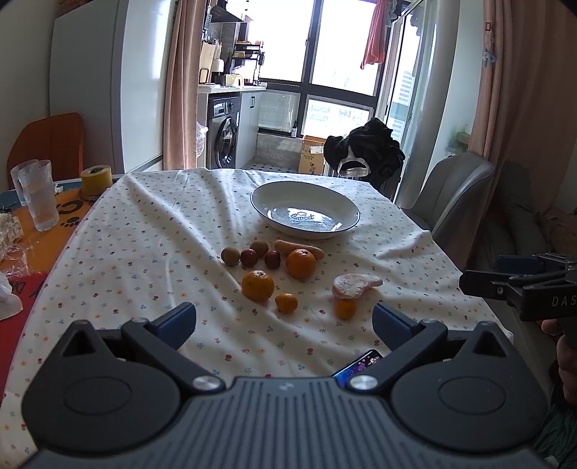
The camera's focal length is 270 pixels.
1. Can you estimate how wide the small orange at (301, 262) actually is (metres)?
0.04 m.
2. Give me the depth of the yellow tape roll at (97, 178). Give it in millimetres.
498 mm.
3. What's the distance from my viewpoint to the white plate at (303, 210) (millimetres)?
547 mm.
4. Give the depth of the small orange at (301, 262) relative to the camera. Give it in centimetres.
37 cm.
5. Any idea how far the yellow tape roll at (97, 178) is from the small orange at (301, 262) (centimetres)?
51 cm.
